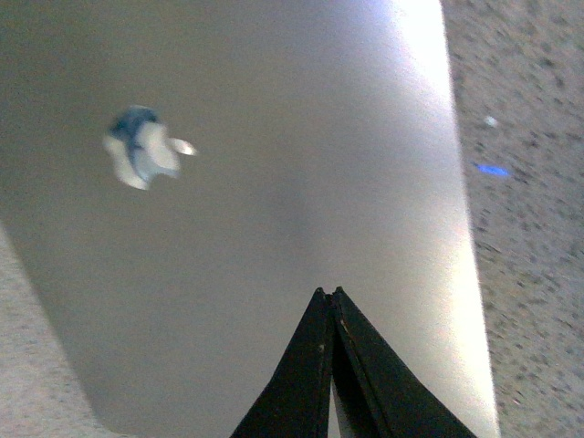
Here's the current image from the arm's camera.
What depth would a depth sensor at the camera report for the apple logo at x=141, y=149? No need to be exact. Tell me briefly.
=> 6 in from the camera.
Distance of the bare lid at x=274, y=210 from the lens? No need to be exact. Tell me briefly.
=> Somewhere near 5 in.
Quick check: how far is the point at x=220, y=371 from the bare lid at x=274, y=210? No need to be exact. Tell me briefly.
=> Around 3 in, point to point.
